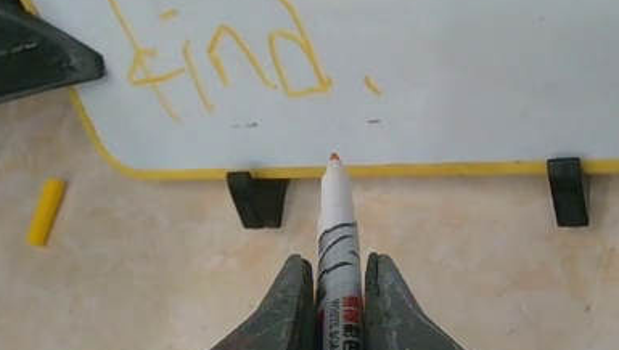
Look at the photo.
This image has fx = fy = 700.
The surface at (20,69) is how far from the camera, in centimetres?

36.9

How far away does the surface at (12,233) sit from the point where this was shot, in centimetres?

46.2

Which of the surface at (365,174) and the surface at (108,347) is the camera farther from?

surface at (108,347)

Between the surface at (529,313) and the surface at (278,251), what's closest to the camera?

surface at (529,313)

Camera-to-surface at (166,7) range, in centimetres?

32.4

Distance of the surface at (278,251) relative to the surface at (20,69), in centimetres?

16.3

